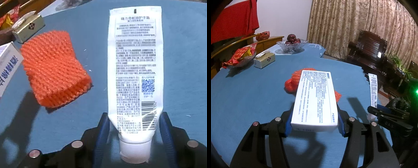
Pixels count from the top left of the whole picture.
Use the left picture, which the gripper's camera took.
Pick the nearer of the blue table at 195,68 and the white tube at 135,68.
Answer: white tube
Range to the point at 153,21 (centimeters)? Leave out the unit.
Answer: 11.0
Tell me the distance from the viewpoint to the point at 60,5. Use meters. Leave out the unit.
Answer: 0.707
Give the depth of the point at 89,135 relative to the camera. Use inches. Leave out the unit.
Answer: 3.6
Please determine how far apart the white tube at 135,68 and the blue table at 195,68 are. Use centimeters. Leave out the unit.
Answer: 13.4
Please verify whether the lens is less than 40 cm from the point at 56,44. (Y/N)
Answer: Y
